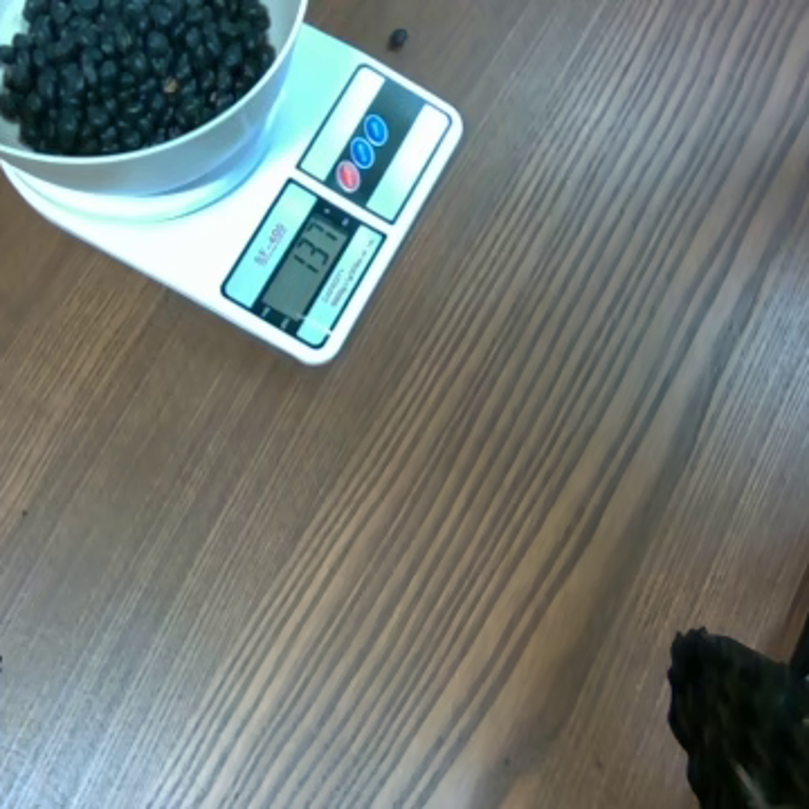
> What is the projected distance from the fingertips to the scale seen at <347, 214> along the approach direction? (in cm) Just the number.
28.5
